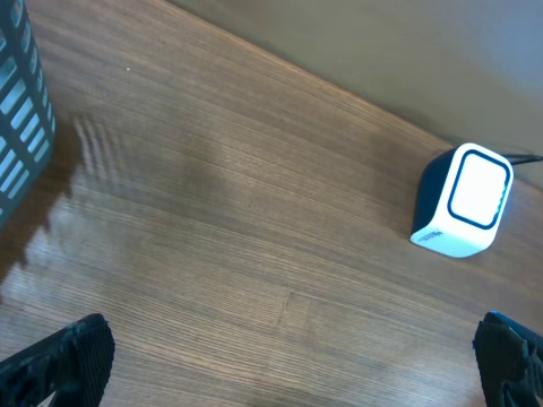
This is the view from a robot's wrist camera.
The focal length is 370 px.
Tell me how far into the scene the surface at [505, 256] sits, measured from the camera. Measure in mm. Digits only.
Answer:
495
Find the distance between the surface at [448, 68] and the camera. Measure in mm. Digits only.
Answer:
416
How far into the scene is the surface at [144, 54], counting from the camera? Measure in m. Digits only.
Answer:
0.433
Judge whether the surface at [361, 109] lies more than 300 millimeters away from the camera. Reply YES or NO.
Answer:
YES
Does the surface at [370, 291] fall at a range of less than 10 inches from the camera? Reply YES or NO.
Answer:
NO
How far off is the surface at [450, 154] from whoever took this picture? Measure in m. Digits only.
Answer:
0.422
